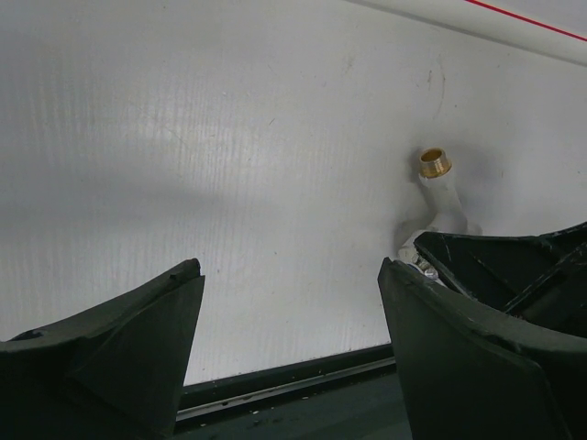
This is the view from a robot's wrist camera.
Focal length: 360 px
camera-to-point (263, 396) distance	27.5 cm
true distance point (449, 253) to point (7, 214)	27.0 cm
point (449, 253) camera distance	26.4 cm
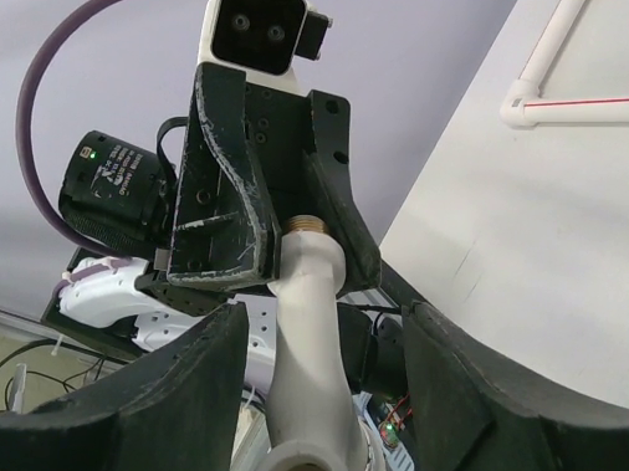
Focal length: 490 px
camera-to-point (157, 456) distance	7.1 cm
true distance point (545, 274) to point (316, 239)	35.8 cm
point (316, 239) camera distance	15.3 cm
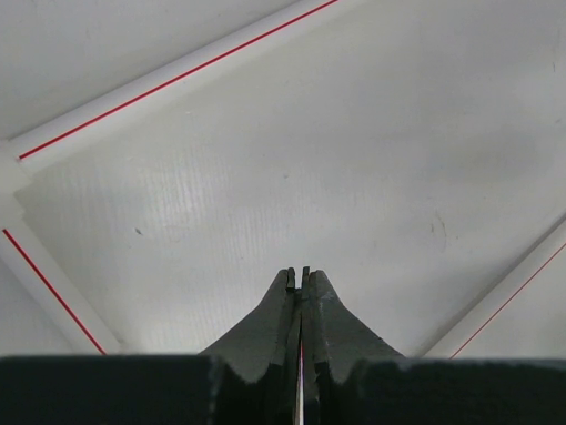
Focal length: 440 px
camera-to-point (522, 158) distance	51.2 cm
true distance point (522, 158) to point (375, 17)	25.2 cm
point (494, 204) camera distance	49.8 cm
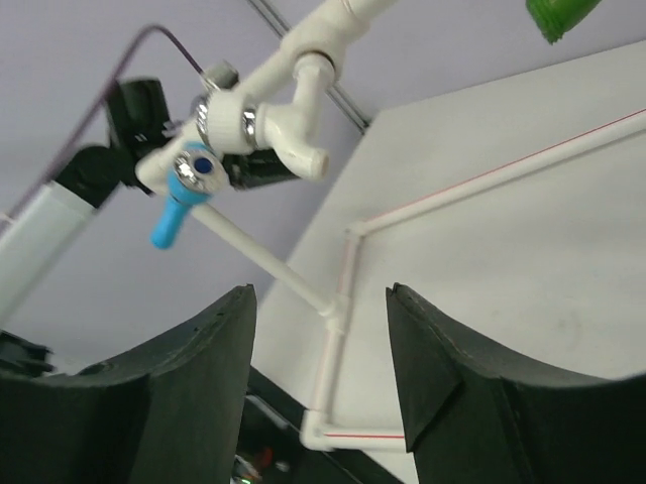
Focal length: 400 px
camera-to-point (154, 260) distance	81.8 cm
true distance point (429, 220) to point (351, 213)	21.6 cm
point (235, 245) camera distance	53.2 cm
